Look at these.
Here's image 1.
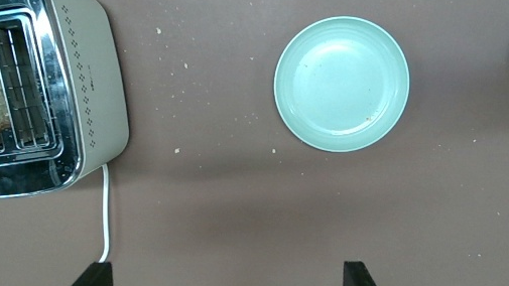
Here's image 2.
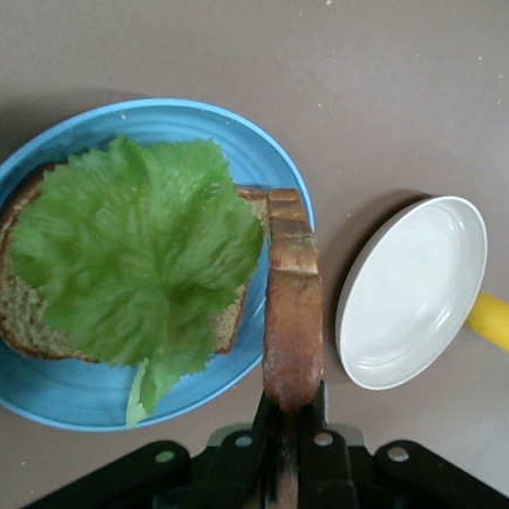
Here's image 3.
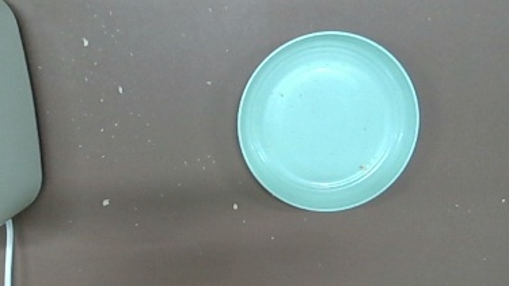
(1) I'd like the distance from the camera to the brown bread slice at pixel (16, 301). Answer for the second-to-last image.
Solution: 9 inches
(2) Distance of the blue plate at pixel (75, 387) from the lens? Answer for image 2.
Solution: 10 inches
